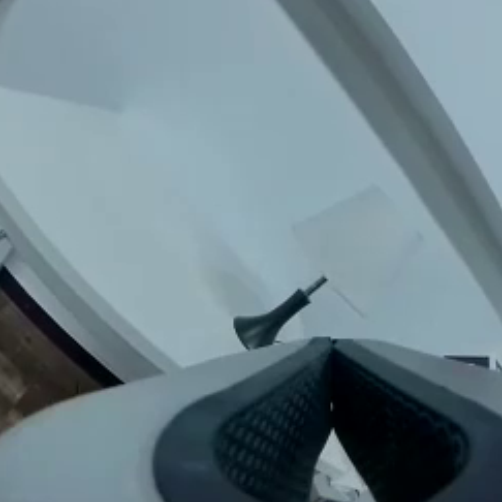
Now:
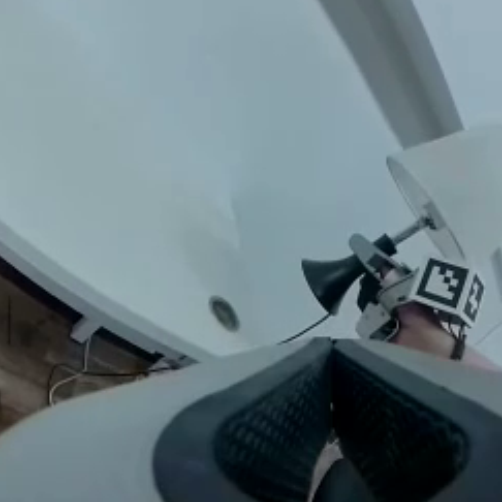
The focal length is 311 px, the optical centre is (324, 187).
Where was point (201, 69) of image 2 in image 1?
[270, 186]
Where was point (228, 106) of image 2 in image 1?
[293, 217]
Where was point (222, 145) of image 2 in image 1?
[288, 252]
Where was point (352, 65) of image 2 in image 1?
[401, 175]
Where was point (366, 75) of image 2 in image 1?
[415, 183]
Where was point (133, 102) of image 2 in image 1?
[210, 214]
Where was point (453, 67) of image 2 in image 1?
[493, 168]
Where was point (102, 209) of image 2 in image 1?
[200, 316]
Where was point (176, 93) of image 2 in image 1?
[248, 207]
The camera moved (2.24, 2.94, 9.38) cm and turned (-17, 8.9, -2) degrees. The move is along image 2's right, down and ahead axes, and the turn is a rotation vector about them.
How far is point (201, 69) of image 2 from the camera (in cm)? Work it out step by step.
In image 1: (270, 186)
Lens distortion: too large to triangulate
Depth ≈ 73.3 cm
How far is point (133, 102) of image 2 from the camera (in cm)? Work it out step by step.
In image 1: (210, 214)
Lens distortion: too large to triangulate
Depth ≈ 69.7 cm
